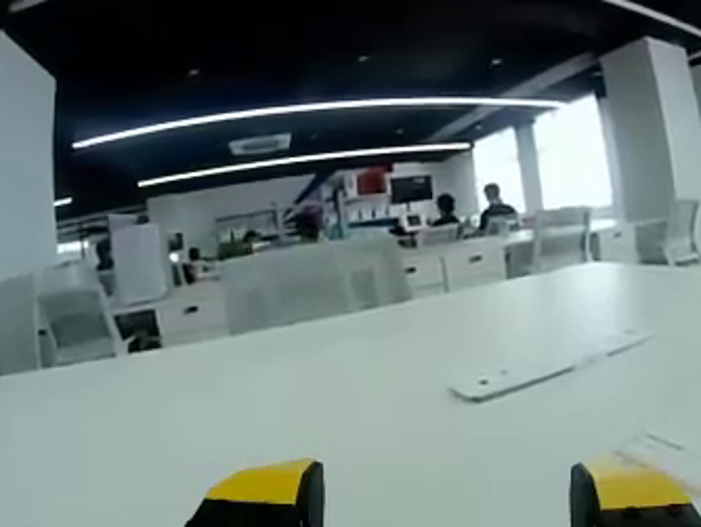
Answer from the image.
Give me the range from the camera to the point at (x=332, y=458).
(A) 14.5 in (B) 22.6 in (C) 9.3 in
(A)
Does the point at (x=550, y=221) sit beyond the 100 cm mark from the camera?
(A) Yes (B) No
(A)
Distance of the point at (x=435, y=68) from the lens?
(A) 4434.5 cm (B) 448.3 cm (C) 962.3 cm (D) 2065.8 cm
(B)
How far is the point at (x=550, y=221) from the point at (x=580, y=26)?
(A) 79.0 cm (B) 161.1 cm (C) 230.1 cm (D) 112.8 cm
(C)
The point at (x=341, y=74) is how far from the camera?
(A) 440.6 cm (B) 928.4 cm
(A)
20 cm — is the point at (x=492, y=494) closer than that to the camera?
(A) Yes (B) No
(B)
